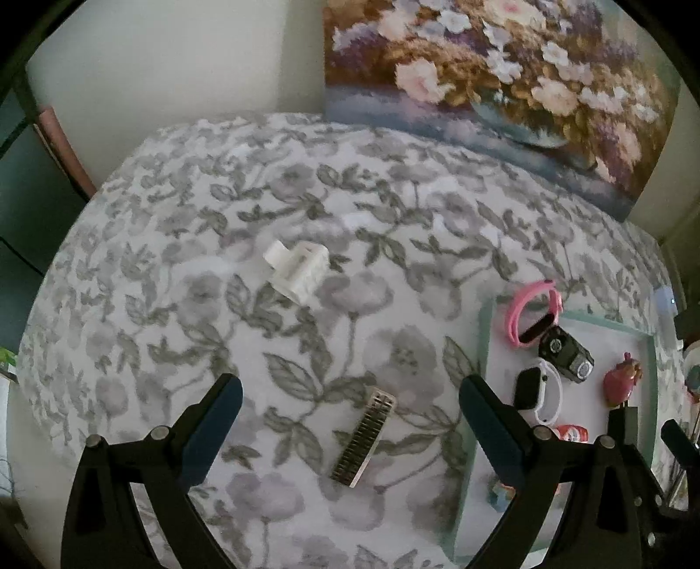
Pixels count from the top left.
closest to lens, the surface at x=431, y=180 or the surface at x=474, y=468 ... surface at x=474, y=468
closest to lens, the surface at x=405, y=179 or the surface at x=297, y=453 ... surface at x=297, y=453
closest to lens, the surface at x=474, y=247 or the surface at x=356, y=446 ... surface at x=356, y=446
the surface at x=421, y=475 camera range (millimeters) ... 175
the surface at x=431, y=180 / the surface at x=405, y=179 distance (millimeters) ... 35
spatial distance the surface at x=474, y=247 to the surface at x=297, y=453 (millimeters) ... 259
